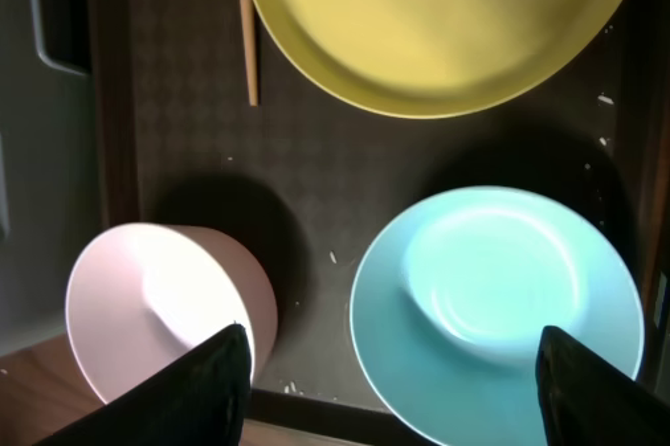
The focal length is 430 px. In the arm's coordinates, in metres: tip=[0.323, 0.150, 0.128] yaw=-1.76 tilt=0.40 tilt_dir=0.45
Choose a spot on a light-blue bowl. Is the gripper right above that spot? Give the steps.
Light-blue bowl: pixel (490, 266)
Spot straight below the gripper: (451, 246)
Error right in the image ≈ 0.020 m
Error up in the image ≈ -0.009 m
Image right, in the arm's axes = (cos(yaw), sin(yaw)) = (cos(-1.76), sin(-1.76)) = (-0.188, -0.982)
Image up, in the arm's axes = (-sin(yaw), cos(yaw)) = (0.982, -0.188)
Move = error right · image right + error up · image up = 0.020 · (-0.188, -0.982) + (-0.009) · (0.982, -0.188) = (-0.013, -0.018) m
New position = tip + move = (0.323, 0.150) + (-0.013, -0.018) = (0.310, 0.132) m
Distance to move = √((-0.013)² + (-0.018)²) = 0.022 m
Lined up (within 0.02 m)? 0.022 ≥ 0.02, so no
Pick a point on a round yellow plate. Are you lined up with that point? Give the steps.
Round yellow plate: pixel (425, 43)
Spot straight below the gripper: (451, 246)
Error right in the image ≈ -0.014 m
Error up in the image ≈ 0.101 m
Image right, in the arm's axes = (cos(yaw), sin(yaw)) = (cos(-1.76), sin(-1.76)) = (-0.188, -0.982)
Image up, in the arm's axes = (-sin(yaw), cos(yaw)) = (0.982, -0.188)
Move = error right · image right + error up · image up = -0.014 · (-0.188, -0.982) + 0.101 · (0.982, -0.188) = (0.102, -0.005) m
New position = tip + move = (0.323, 0.150) + (0.102, -0.005) = (0.425, 0.145) m
Distance to move = √(0.102² + (-0.005)²) = 0.102 m
Lined up (within 0.02 m)? 0.102 ≥ 0.02, so no
